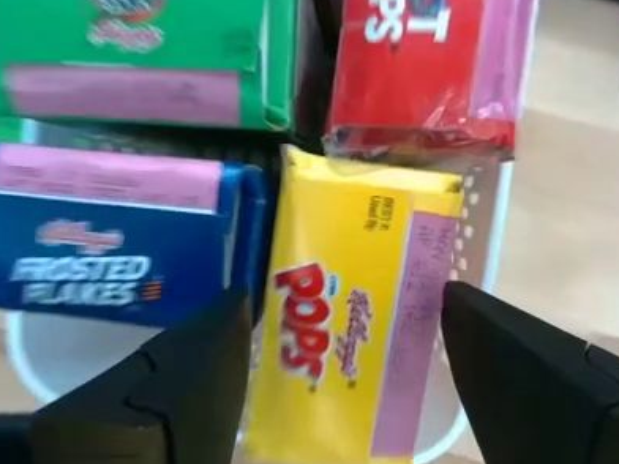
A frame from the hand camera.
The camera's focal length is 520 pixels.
Query: Which of the two, the yellow box seen at <341, 305> or the red box seen at <416, 37>, is closer to the gripper's fingertips right now?
Result: The yellow box
Query: In the wrist camera's frame, what's the left/right, up/down and forward/back translation from the blue box seen at <100, 234> to the red box seen at <416, 37>?
Result: Right: 6.9cm, up: 4.3cm and back: 0.2cm
